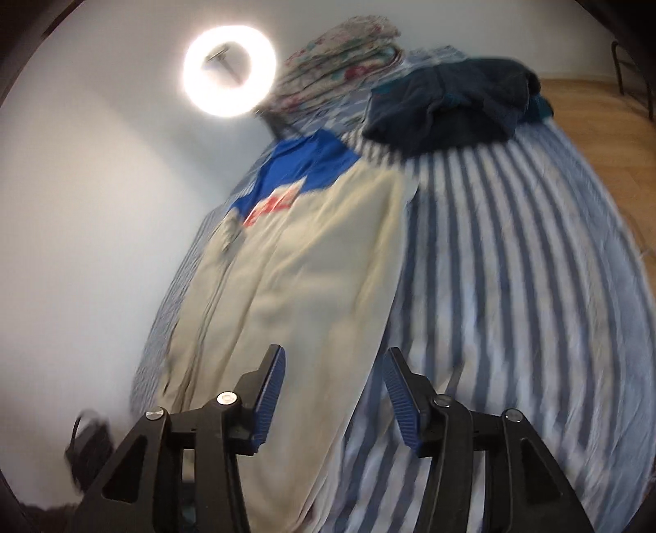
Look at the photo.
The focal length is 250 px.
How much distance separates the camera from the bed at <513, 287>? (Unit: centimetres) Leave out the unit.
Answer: 14.5
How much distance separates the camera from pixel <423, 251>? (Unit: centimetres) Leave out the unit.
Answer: 21.4
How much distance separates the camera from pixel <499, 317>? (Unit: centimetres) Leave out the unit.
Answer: 14.2
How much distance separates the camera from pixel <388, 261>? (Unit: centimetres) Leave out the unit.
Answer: 21.8
